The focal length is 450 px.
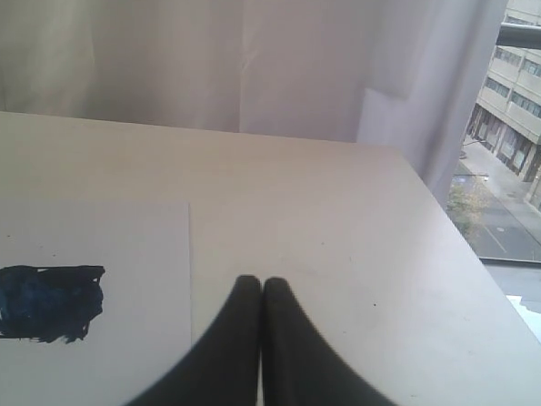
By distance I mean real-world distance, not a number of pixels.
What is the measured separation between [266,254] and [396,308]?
0.136 meters

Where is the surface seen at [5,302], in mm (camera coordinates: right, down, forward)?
(-219, 82, 373)

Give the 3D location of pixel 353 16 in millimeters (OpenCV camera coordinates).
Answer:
(134, -302, 723)

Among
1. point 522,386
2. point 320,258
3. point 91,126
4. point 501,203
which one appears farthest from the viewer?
point 501,203

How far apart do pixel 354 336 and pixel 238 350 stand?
0.330 metres

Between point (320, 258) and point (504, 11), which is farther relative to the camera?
point (504, 11)

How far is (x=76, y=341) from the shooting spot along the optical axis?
34.8cm

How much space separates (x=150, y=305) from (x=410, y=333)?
0.738ft

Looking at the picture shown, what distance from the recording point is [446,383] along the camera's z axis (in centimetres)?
35.5

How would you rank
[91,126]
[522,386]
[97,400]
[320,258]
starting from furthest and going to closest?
[91,126]
[320,258]
[522,386]
[97,400]

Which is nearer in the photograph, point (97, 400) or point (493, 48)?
point (97, 400)

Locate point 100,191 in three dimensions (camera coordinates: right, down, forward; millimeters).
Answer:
(-207, -14, 543)

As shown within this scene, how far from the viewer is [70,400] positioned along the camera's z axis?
12.01 inches

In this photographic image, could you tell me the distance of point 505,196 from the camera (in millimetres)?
2290

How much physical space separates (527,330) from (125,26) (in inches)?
26.76

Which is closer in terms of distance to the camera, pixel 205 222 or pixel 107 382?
pixel 107 382

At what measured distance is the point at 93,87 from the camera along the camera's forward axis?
2.502 feet

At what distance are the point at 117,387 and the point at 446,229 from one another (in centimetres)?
40.8

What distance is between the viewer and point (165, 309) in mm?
386

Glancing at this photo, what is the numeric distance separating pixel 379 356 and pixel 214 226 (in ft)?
0.736

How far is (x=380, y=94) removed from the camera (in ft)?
2.621

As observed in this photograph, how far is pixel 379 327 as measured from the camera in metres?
0.397

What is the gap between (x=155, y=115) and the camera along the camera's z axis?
0.785 meters
